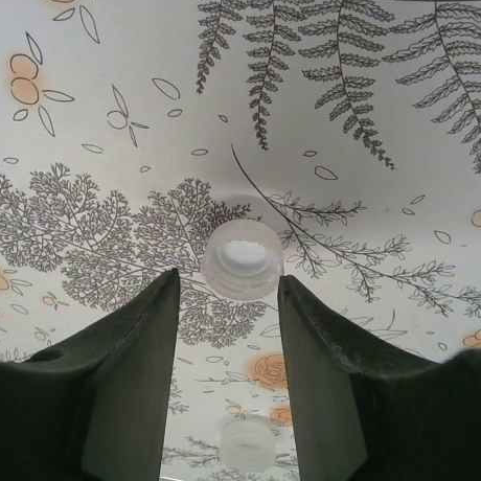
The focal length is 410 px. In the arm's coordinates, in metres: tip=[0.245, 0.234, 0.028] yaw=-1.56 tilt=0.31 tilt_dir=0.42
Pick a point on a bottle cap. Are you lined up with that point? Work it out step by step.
Bottle cap: pixel (239, 257)
Where the gripper would land: (231, 266)
Offset right in the image ≈ 0.003 m
Offset up in the image ≈ 0.003 m
Image right, in the arm's axes = (cos(yaw), sin(yaw)) = (cos(-1.56), sin(-1.56)) = (0.011, -1.000)
Image up, in the arm's axes = (-sin(yaw), cos(yaw)) = (1.000, 0.011)
Move = offset right · image right + offset up · image up = 0.003 · (0.011, -1.000) + 0.003 · (1.000, 0.011) = (0.003, -0.003) m
New position = tip + move = (0.245, 0.234) + (0.003, -0.003) = (0.248, 0.231) m
Length of the move = √(0.003² + (-0.003)²) = 0.004 m
Lined up (within 0.02 m)? 0.004 < 0.02, so yes
